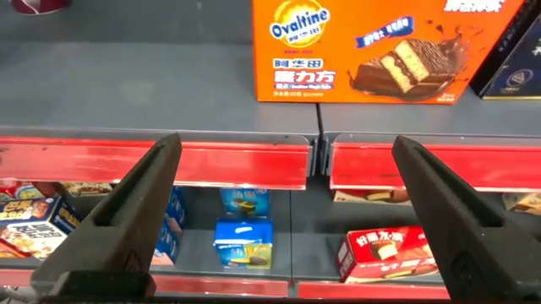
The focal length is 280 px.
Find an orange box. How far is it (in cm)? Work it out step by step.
Position in the image: (353, 51)
Edges: (254, 51), (488, 51)
Apparent span = 488 - 254 = 234 px
Physical span ≈ 17.7 cm
Distance from the camera = focal length * physical span / apparent span = 280 * 17.7 / 234 = 21.2 cm
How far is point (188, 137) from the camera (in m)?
0.233
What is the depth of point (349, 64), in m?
0.220
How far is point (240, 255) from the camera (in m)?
0.498
